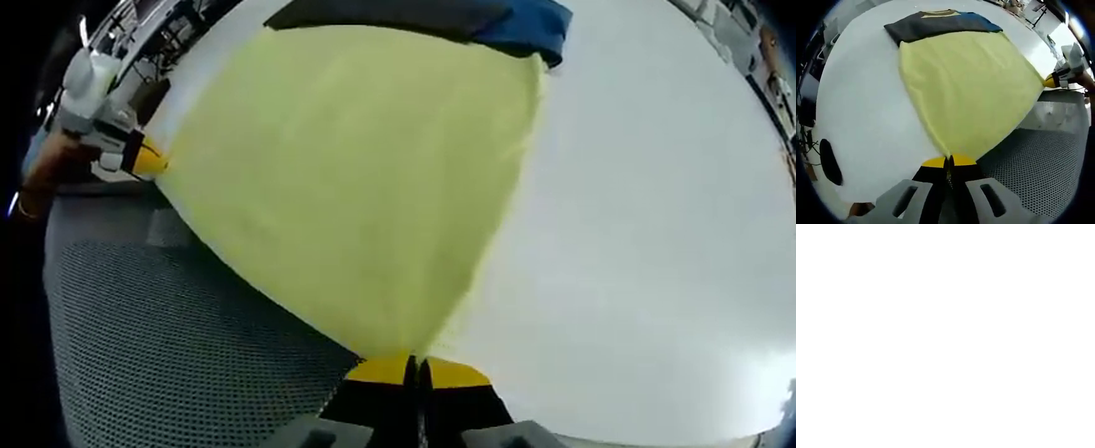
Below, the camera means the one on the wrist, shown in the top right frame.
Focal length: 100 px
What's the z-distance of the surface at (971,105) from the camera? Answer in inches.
5.7
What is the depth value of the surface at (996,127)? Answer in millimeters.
145
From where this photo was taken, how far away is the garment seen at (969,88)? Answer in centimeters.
15.1
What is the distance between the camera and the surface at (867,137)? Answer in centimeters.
10.9
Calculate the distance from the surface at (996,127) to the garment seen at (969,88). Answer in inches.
3.0
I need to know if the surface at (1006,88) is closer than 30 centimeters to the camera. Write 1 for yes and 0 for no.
1
